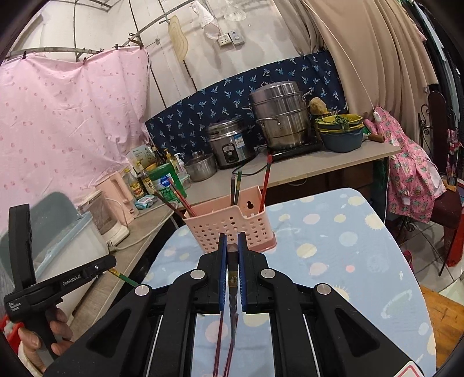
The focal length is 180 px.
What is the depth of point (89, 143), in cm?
71.0
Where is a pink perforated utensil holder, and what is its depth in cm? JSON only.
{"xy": [216, 217], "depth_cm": 38.7}
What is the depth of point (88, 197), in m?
0.558
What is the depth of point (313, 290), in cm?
6.2
